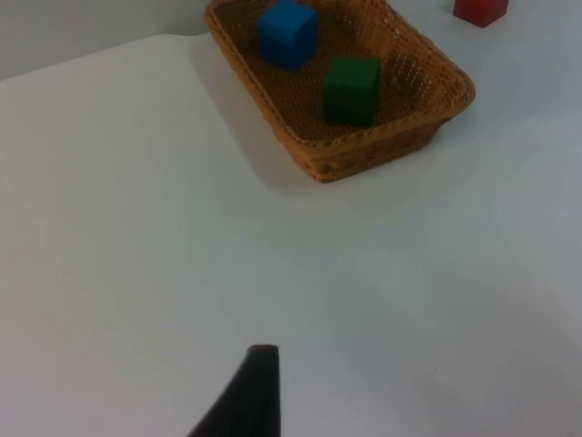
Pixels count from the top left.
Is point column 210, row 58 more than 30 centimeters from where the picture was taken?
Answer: yes
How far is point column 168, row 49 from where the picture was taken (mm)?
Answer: around 703 millimeters
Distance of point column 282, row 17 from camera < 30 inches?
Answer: yes
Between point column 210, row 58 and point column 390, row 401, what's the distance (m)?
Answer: around 0.470 meters
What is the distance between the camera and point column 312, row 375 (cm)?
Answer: around 42.0 centimeters
